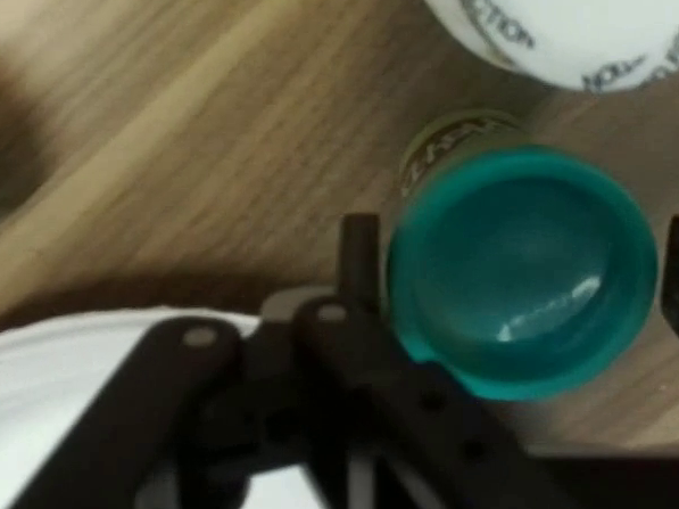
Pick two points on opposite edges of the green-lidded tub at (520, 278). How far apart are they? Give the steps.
True size ≈ 5.1 cm
Opposite edges: (407, 200), (632, 341)
Size in pixels = √((632 − 407)² + (341 − 200)²) = 266 px
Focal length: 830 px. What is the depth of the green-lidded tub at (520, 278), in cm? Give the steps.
Distance from the camera = focal length × true size / size in pixels = 830 × 5.1 / 266 = 15.9 cm
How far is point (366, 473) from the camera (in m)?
0.099
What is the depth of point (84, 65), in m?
0.191
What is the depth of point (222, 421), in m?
0.109
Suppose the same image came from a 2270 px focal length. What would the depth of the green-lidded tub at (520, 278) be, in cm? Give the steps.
Distance from the camera = focal length × true size / size in pixels = 2270 × 5.1 / 266 = 43.5 cm
